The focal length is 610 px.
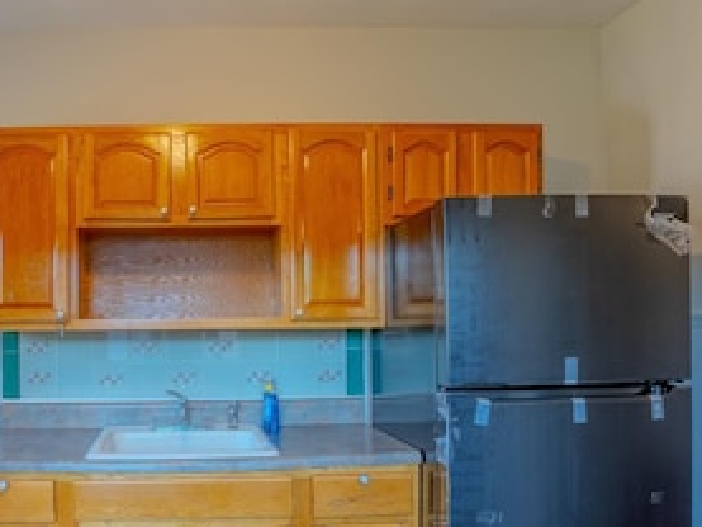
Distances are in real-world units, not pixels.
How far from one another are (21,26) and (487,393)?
2.32 m

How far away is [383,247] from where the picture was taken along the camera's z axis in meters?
2.46

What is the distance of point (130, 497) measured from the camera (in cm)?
181

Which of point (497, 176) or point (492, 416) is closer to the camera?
point (492, 416)

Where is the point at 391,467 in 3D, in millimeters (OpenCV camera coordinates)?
(110, 682, 2069)

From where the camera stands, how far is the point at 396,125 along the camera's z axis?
2.53 metres

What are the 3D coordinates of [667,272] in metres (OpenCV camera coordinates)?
(0.89, 0.05, 2.17)

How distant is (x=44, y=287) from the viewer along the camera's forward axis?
209 cm

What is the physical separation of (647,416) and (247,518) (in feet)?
4.10

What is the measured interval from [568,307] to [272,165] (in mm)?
1107

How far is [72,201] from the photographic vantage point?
2.15 meters

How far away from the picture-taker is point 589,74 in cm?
316

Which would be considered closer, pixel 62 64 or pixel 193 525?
pixel 193 525

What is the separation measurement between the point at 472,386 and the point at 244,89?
1.57 meters

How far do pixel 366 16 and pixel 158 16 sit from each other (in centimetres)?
87

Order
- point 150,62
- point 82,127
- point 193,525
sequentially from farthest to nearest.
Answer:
point 150,62
point 82,127
point 193,525

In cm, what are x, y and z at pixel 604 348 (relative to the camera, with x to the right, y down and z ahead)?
(71, 27, 208)

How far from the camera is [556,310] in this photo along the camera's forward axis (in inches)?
80.5

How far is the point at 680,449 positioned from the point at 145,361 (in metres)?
1.85

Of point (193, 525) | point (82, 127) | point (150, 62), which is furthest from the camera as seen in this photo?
point (150, 62)

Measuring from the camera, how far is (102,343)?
241cm

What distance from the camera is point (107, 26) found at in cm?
255

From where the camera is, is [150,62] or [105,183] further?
[150,62]
